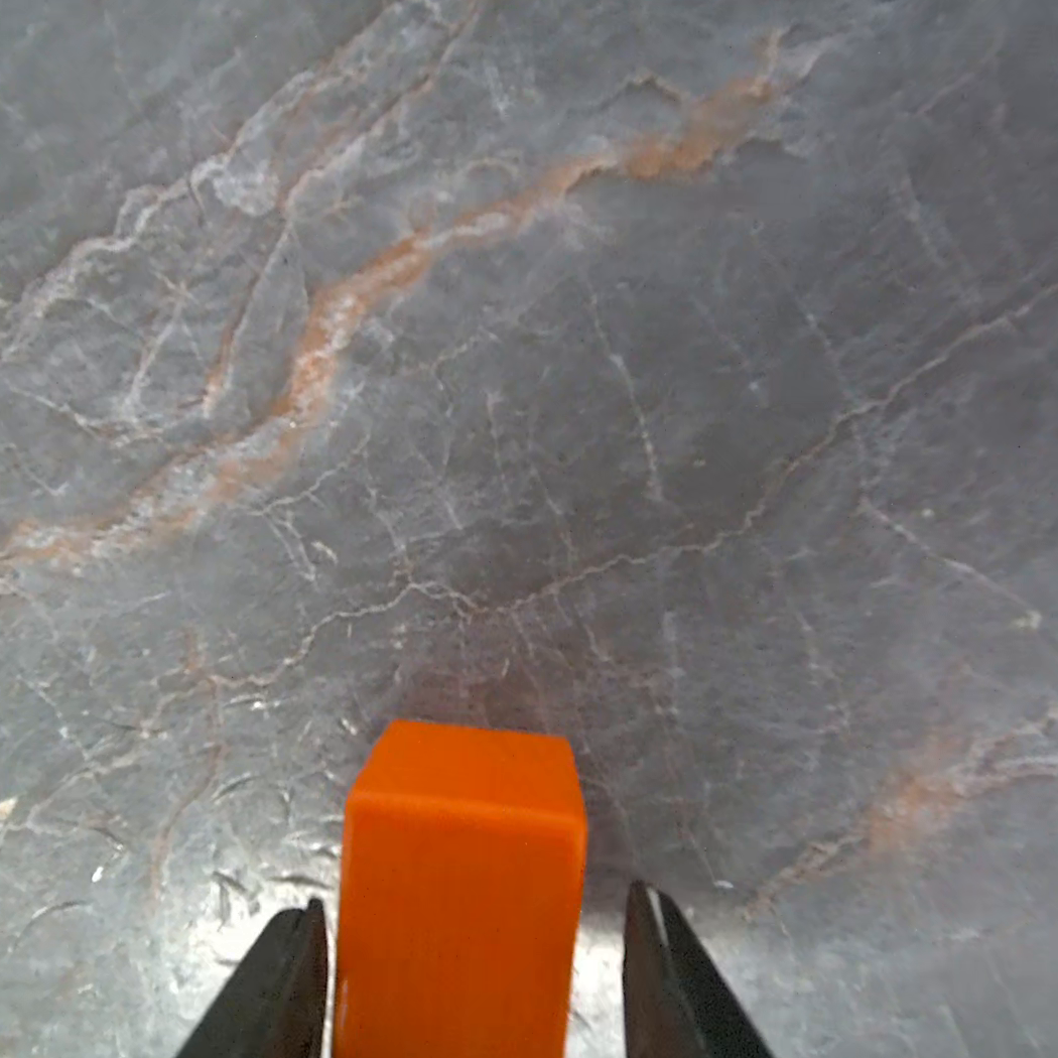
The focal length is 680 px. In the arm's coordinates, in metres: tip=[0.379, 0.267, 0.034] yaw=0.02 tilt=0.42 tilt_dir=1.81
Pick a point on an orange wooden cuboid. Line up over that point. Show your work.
Orange wooden cuboid: pixel (458, 830)
Where the gripper would land: (490, 972)
Gap right in the image: about -0.003 m
Gap up in the image: about 0.024 m
Image right, in the arm's axes = (cos(yaw), sin(yaw)) = (cos(0.02), sin(0.02)) = (1.000, 0.020)
Image up, in the arm's axes = (-sin(yaw), cos(yaw)) = (-0.020, 1.000)
Move = gap right * image right + gap up * image up = -0.003 * (1.000, 0.020) + 0.024 * (-0.020, 1.000) = (-0.003, 0.024) m
Target = tip + move = (0.379, 0.267) + (-0.003, 0.024) = (0.376, 0.291) m
Distance to move = sqrt((-0.003)^2 + 0.024^2) = 0.024 m
Lined up before the move (within 0.02 m)? 0.024 >= 0.02, so no
